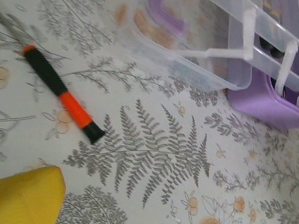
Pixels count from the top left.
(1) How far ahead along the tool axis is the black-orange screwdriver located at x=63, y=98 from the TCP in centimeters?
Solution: Around 10.3 centimetres.
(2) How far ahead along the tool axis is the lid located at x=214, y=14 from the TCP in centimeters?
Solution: Around 31.0 centimetres.
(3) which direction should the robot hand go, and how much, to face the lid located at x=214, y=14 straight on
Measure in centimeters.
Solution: Right by 5.1 centimetres; up by 1.4 centimetres.
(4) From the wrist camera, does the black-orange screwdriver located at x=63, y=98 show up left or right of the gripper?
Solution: Left.
